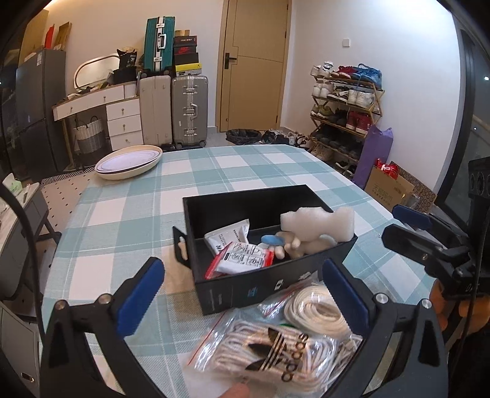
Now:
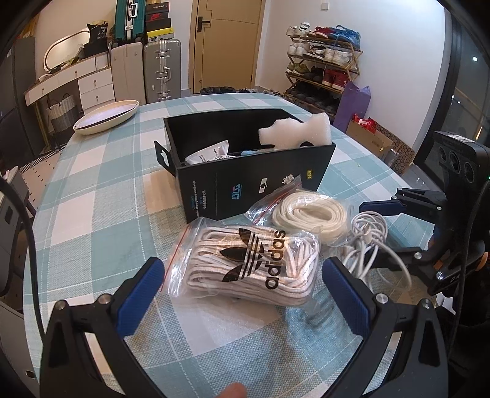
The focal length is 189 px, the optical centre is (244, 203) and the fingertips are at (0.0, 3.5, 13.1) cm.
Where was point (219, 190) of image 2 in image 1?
[235, 292]
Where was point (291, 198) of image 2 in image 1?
[304, 293]
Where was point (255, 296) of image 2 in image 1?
[269, 382]
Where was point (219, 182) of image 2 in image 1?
[235, 288]
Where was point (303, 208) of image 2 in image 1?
[314, 305]
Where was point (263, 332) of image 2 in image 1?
out of view
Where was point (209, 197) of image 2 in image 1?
[224, 297]
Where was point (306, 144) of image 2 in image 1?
[326, 235]
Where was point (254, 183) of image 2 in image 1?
[269, 284]
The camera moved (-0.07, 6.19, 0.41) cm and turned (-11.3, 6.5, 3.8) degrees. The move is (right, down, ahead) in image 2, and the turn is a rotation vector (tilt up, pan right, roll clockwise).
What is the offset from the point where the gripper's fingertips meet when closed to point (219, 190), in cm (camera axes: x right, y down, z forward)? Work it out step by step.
Same point in image 1: (235, 292)
Lens distortion: too large to triangulate
Depth by eye: about 16.5 cm
Right of the camera = (x - centre x) * depth / focal length = (219 - 244) * 16.5 / 189 = -2.2 cm
Down from the camera = (y - centre y) * depth / focal length = (190 - 203) * 16.5 / 189 = -1.1 cm
From the fingertips = (right, down, depth) - fingertips = (-2.2, -1.1, 16.5) - (0.0, 3.5, 13.1) = (-2.2, -4.6, 3.4) cm
Between the fingers? no
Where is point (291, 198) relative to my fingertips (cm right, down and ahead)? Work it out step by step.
Same point in image 1: (304, 293)
Lens distortion: too large to triangulate
Depth by eye: about 20.0 cm
Right of the camera = (x - centre x) * depth / focal length = (291 - 244) * 20.0 / 189 = 5.0 cm
Down from the camera = (y - centre y) * depth / focal length = (198 - 203) * 20.0 / 189 = -0.5 cm
From the fingertips = (right, down, depth) - fingertips = (5.0, -0.5, 20.0) - (0.0, 3.5, 13.1) = (5.0, -4.0, 6.9) cm
Between the fingers? no
